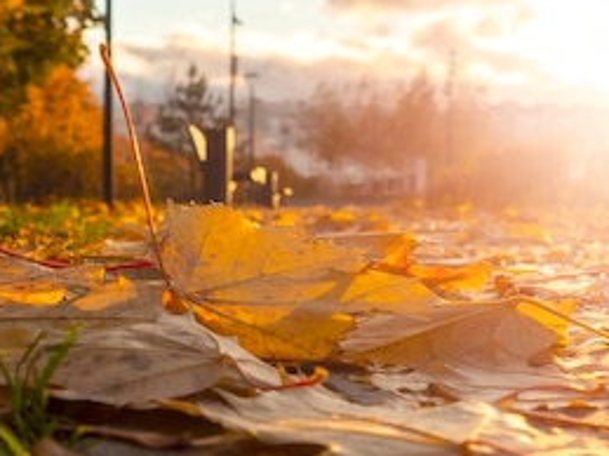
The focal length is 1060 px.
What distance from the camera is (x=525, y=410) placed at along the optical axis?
5.49ft

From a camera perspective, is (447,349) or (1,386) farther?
(447,349)

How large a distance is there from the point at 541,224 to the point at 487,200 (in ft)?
36.4

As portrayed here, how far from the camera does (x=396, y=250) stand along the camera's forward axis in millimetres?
2529

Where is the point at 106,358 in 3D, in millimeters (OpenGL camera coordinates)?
(-275, -182, -1448)

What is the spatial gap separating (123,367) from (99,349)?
6 centimetres

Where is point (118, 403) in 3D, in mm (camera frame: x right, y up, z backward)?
(-244, -231, -1365)

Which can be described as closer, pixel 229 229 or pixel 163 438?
pixel 163 438

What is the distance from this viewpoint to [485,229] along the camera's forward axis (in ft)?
35.5

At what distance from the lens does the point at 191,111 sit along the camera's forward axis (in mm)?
75088

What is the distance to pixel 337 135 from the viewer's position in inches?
2972

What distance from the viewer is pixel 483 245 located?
790cm

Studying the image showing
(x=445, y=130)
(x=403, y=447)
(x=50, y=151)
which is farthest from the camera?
(x=445, y=130)

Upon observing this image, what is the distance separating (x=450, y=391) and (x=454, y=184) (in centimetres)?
3030

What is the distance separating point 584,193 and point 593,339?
30.7 metres

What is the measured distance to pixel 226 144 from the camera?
10.5m

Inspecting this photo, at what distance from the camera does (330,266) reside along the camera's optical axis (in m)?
1.76

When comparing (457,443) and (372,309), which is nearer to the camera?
(457,443)

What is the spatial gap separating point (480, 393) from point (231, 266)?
0.46 m

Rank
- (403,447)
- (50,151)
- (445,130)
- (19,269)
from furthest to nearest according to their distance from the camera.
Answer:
(445,130) → (50,151) → (19,269) → (403,447)

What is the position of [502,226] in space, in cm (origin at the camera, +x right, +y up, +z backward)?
(203, 0, -1139)

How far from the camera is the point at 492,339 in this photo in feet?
6.73

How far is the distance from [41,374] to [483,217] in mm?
13472
